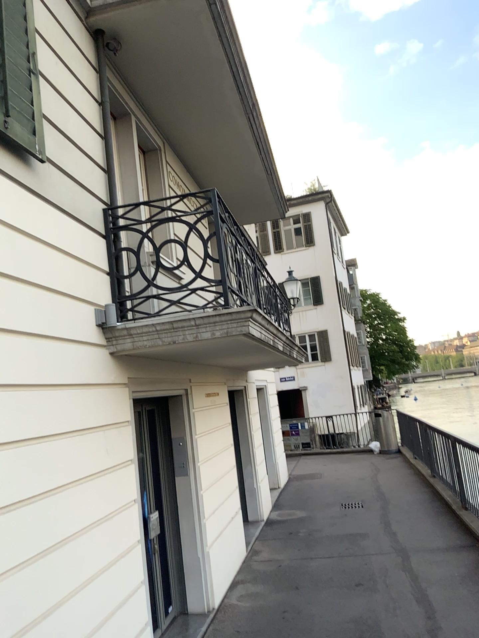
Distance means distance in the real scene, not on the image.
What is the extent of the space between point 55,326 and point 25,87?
4.20ft

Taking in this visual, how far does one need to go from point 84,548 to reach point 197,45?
396 centimetres

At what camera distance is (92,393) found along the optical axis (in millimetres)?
3355

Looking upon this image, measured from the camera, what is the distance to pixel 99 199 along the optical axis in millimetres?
3977

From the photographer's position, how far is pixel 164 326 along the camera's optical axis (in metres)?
3.61

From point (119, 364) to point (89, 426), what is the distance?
737mm

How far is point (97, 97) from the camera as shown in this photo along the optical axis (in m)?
4.14

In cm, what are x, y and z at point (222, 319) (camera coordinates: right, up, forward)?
(-12, -1, 352)

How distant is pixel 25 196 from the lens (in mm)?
2893

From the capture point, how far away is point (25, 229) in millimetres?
2850

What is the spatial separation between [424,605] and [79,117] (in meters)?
4.93

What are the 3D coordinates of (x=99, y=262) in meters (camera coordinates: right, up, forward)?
(-0.99, 0.39, 3.77)

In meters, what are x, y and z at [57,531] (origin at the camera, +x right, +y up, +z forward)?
(-0.94, -1.10, 2.73)

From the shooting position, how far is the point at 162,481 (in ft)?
16.2

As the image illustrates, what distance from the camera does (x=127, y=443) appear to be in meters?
3.76

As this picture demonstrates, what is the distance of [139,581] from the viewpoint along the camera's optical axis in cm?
370
